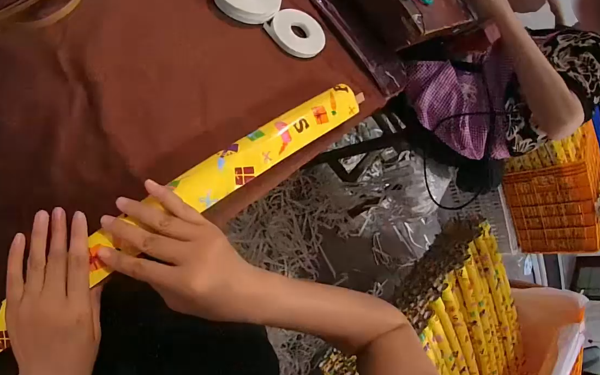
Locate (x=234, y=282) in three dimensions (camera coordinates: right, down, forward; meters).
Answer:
(-0.051, 0.075, 0.252)

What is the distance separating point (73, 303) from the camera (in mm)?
196

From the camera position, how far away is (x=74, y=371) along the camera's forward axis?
18.3 centimetres

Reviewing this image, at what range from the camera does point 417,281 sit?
32.25 inches

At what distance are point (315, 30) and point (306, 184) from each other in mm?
861

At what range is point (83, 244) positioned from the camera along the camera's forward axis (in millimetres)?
219

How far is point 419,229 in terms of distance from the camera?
1560mm

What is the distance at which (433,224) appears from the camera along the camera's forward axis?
1.600 meters

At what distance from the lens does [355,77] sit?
1.395 ft

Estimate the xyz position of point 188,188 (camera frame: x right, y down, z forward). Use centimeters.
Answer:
(-9.5, 0.0, 27.7)

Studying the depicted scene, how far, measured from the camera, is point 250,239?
1095 mm

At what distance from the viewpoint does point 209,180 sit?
11.32 inches

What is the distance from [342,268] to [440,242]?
448 millimetres

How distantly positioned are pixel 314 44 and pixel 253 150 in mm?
183

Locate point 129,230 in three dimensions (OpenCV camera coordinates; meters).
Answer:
(-0.132, 0.032, 0.235)
